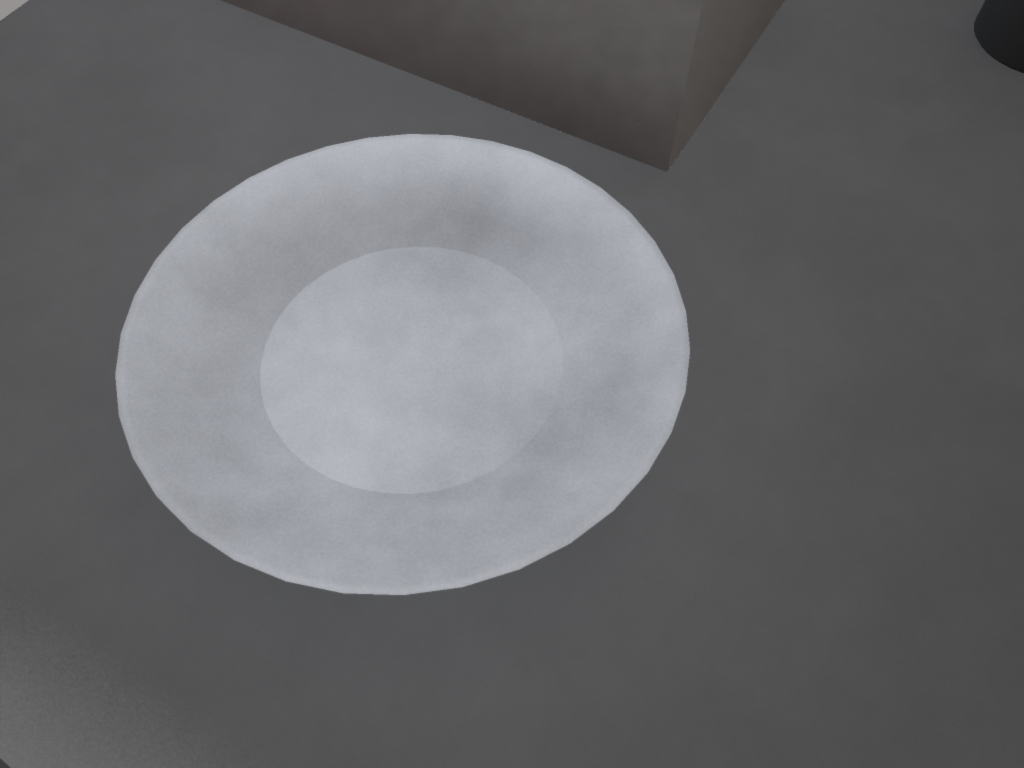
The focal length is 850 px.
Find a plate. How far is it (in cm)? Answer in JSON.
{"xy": [402, 364], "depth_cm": 28.1}
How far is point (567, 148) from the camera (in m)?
0.35
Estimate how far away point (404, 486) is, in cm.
25.6
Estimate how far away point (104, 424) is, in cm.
27.2
